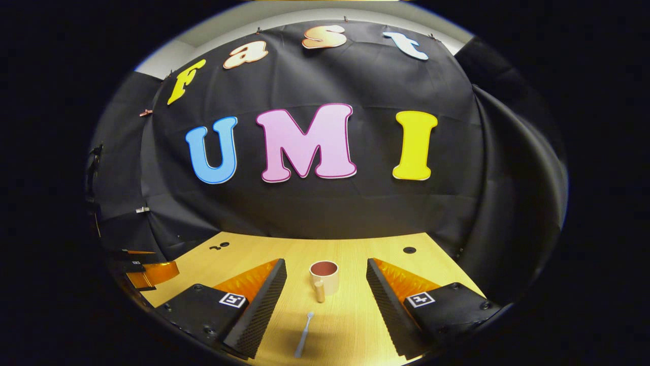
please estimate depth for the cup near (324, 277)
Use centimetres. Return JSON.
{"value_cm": 32.6}
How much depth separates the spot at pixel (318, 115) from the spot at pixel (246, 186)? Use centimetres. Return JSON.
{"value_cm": 11.0}
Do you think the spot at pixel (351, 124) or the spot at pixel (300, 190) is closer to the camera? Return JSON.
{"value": "spot at pixel (351, 124)"}
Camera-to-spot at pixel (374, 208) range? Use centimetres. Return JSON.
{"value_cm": 61.3}
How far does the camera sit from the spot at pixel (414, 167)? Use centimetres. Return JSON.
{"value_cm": 54.2}
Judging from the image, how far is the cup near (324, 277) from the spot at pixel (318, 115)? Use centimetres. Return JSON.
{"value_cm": 55.3}
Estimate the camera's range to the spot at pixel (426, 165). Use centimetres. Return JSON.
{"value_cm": 53.2}
